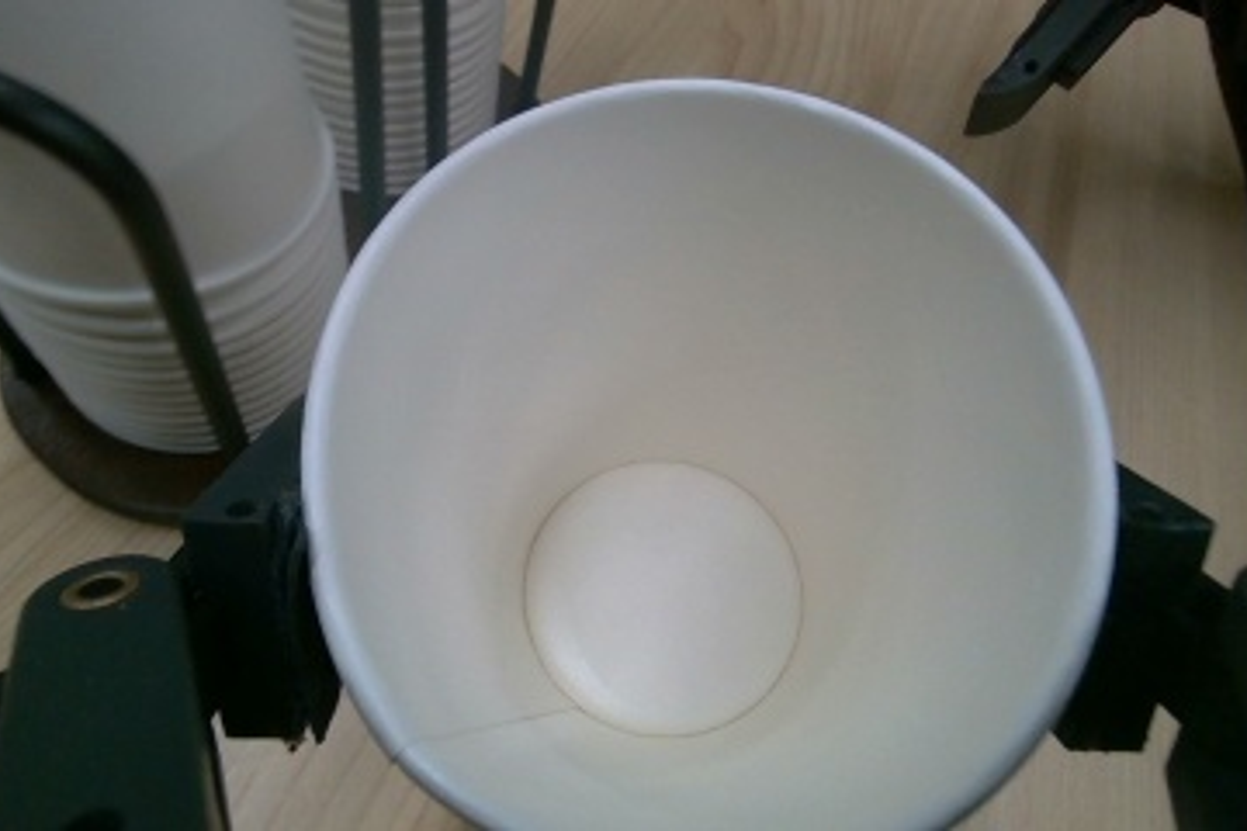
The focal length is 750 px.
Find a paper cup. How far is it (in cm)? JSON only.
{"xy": [701, 465], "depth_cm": 13.8}
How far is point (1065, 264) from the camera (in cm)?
30.3
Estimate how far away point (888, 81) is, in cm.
34.5
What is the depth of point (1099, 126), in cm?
35.7
